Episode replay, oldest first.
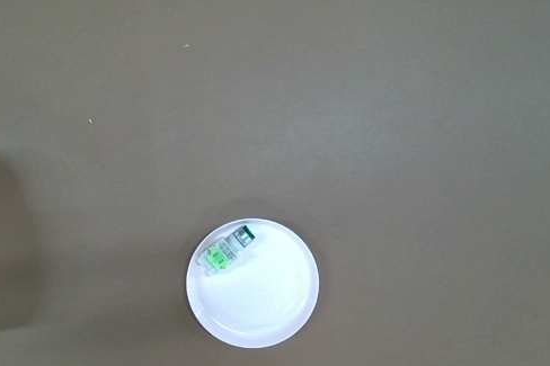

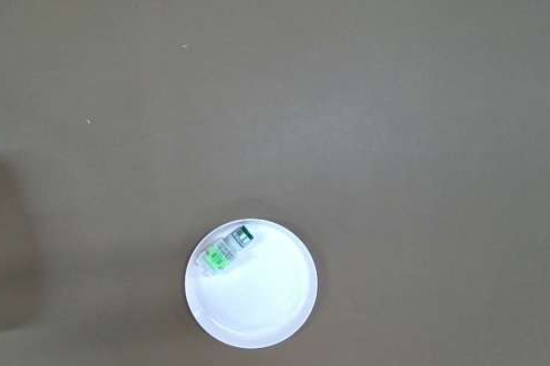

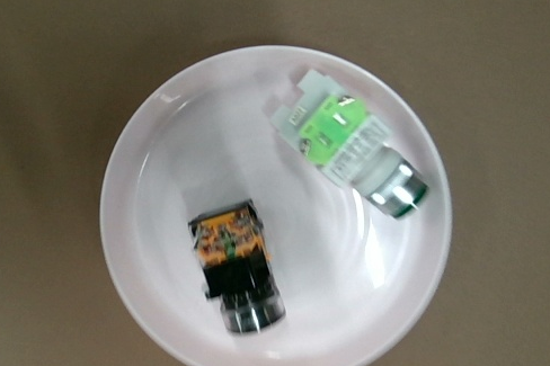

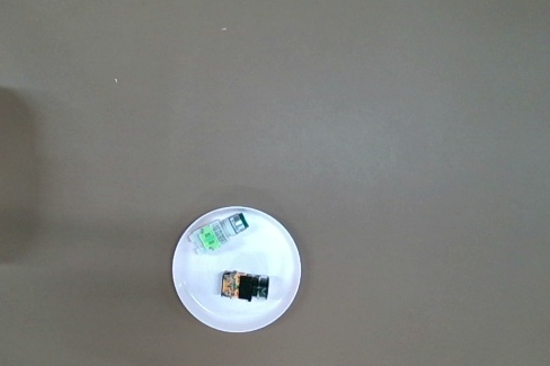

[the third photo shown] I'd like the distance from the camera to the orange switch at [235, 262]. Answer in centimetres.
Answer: 22.4
